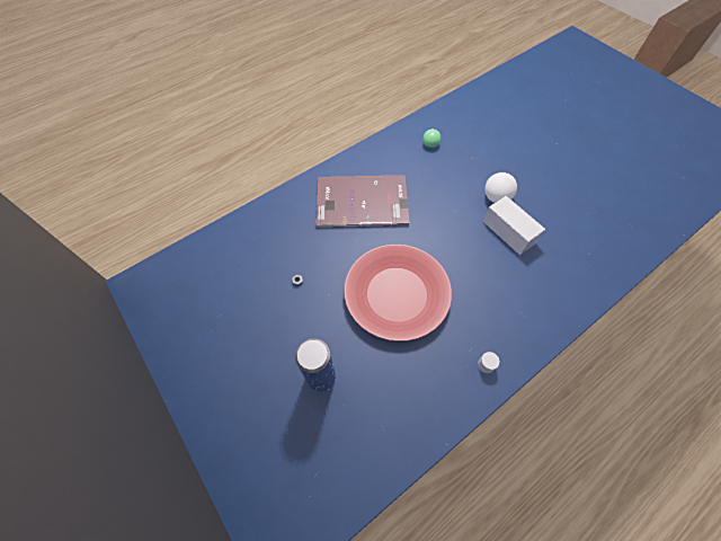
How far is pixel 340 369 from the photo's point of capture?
2.374 feet

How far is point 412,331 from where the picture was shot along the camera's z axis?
0.738 m

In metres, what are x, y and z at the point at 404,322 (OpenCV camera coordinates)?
(0.085, 0.100, 0.759)

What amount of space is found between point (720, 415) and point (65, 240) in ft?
8.868

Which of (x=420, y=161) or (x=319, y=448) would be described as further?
(x=420, y=161)

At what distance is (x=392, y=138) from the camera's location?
3.307 feet

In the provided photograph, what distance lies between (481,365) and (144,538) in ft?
1.764

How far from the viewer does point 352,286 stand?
30.88 inches

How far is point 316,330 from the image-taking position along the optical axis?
760 mm

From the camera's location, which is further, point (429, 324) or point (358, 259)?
point (358, 259)

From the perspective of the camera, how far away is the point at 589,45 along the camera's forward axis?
1183 mm

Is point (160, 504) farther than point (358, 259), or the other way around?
point (358, 259)

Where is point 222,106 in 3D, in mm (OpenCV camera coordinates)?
(-771, -916, 2225)

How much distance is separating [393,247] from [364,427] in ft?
1.156

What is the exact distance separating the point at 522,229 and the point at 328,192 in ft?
1.395

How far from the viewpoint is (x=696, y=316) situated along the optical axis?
1579mm

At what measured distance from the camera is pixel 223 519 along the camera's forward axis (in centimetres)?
61.3

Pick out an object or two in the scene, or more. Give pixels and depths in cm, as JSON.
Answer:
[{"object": "can", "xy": [316, 364], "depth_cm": 59.3}, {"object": "plate", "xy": [398, 292], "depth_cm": 79.3}, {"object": "block", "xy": [513, 224], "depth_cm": 80.8}, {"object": "ball", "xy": [500, 187], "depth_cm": 84.9}]
